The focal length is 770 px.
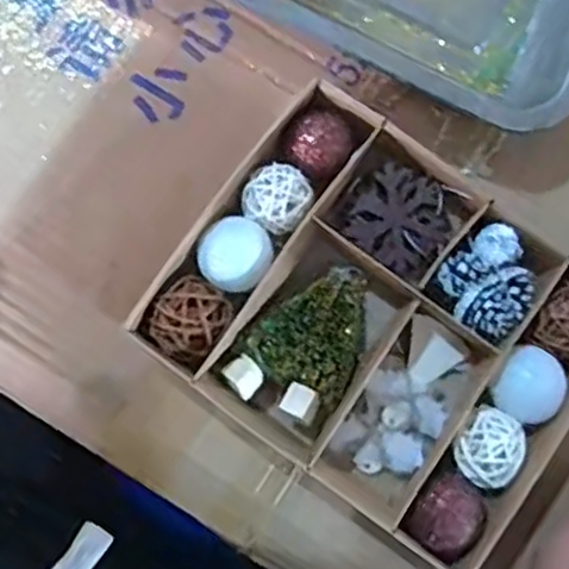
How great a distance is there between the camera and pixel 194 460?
0.426 metres

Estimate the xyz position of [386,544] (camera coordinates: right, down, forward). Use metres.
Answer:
(0.055, 0.137, 0.431)

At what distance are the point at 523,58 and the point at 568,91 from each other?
0.162 feet

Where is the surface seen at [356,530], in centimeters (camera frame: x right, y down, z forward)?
(3.9, 13.0, 43.3)

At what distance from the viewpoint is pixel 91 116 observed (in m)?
0.441

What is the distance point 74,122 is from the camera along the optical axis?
440mm

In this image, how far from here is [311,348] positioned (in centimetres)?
40.4

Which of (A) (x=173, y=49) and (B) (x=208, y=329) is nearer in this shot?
(B) (x=208, y=329)

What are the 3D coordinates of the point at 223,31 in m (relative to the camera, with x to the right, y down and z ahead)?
(-0.036, -0.148, 0.443)

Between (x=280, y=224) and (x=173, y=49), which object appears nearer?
(x=280, y=224)

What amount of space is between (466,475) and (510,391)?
0.158ft

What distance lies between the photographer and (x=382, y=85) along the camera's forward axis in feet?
1.446

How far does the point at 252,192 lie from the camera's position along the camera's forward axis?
405 mm

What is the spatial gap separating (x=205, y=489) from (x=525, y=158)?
0.256m

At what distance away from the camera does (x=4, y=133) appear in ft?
1.446

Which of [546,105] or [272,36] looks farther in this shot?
[272,36]

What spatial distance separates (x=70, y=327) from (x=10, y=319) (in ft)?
0.108

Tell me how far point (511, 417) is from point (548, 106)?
0.163 meters

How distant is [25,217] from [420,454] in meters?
0.250

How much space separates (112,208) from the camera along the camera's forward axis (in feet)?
1.431

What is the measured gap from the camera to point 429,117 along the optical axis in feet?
1.445
